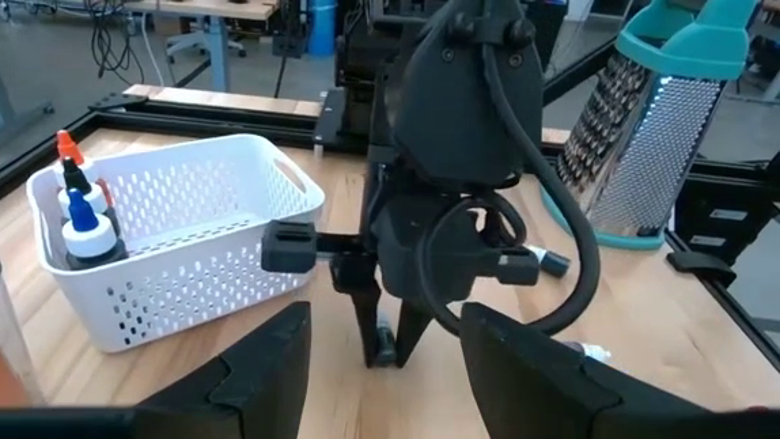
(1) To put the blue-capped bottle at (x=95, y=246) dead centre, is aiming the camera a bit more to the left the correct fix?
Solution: yes
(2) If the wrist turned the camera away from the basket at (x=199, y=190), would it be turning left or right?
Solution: right
